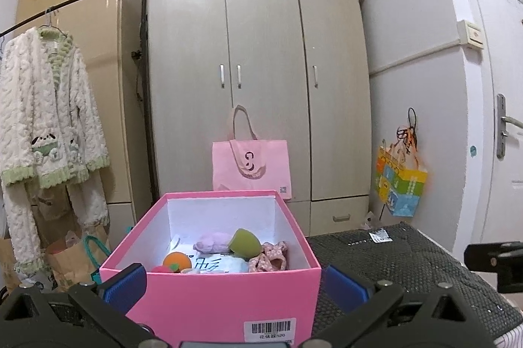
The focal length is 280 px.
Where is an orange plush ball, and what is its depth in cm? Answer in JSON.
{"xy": [176, 261], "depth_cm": 37.9}
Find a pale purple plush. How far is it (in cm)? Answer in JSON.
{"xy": [211, 241], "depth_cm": 43.7}
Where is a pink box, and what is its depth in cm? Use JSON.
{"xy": [214, 299], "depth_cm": 23.6}
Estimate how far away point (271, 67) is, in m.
1.14
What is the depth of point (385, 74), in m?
1.09
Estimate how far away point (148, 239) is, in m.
0.39
